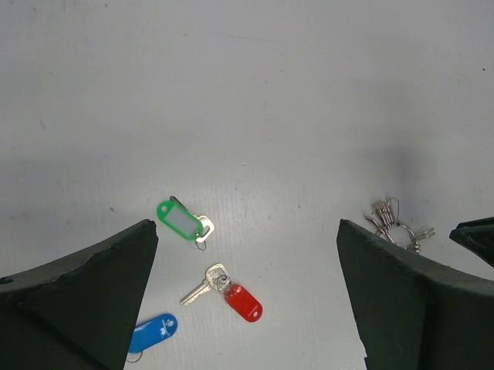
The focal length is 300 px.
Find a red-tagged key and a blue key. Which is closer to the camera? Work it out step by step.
Red-tagged key: at (241, 300), depth ≈ 30.4 cm
Blue key: at (160, 327), depth ≈ 27.3 cm
Depths: 27.3 < 30.4
Closer: blue key
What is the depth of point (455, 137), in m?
0.463
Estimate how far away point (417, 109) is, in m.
0.433
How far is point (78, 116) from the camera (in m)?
0.262
